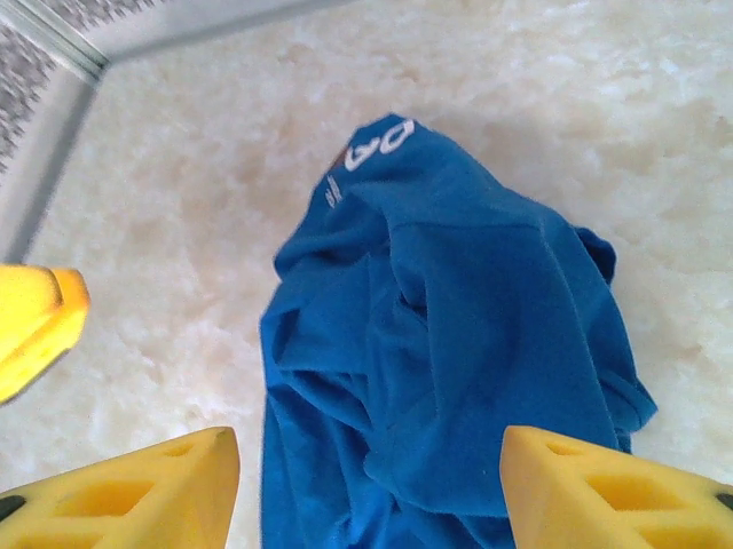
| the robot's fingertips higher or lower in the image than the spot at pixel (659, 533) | higher |
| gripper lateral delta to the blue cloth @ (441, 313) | right 2.8 cm |
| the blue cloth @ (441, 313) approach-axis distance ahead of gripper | 8.0 cm |
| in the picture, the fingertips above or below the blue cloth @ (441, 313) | below |
